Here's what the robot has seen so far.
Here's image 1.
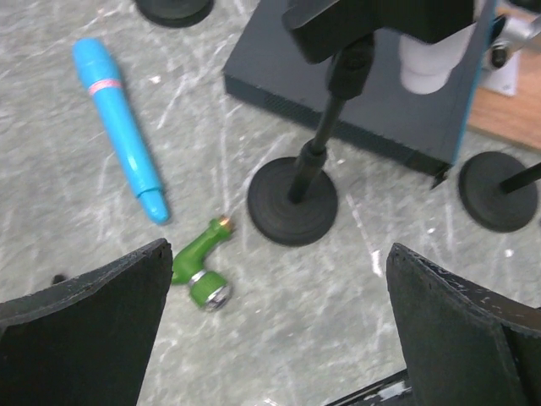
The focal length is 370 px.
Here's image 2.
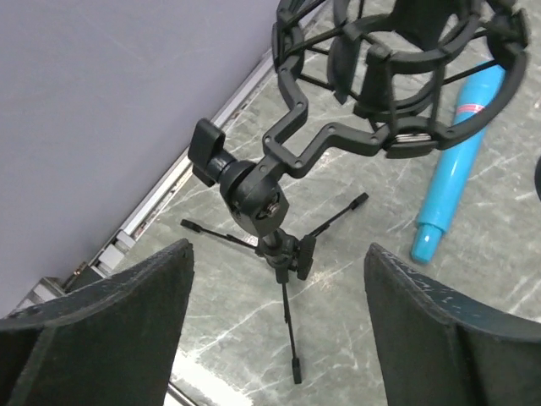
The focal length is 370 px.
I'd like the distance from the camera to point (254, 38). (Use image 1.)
17.3 inches or so.
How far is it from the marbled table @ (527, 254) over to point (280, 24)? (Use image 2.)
About 14.7 inches.
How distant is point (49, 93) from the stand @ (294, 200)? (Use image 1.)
My estimate is 13.0 inches.
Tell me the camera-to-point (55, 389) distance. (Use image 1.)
3.1 inches.
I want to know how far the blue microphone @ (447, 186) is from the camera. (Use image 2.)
Depth: 14.3 inches.
